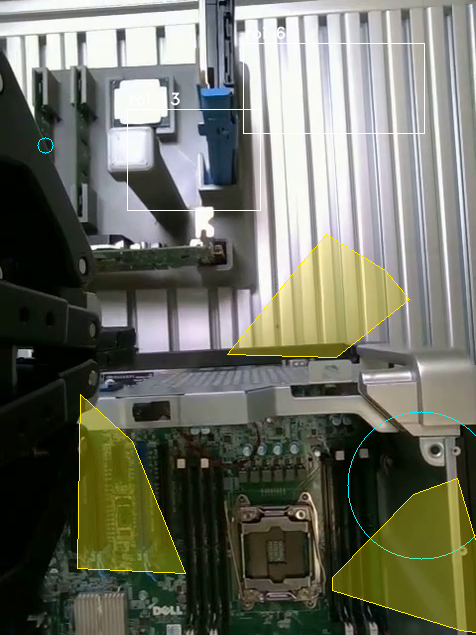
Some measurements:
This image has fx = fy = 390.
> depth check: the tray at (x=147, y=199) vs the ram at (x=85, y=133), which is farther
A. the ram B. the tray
A. the ram
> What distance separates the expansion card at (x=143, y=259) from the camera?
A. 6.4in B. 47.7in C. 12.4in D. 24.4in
C. 12.4in
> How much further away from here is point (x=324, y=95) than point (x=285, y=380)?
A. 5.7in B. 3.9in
A. 5.7in
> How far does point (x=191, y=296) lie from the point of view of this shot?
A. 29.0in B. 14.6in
B. 14.6in
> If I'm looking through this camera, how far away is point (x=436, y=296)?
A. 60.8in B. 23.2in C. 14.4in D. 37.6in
C. 14.4in
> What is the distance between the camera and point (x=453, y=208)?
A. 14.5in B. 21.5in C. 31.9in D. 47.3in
A. 14.5in
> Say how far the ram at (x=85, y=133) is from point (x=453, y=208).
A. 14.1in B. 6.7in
A. 14.1in
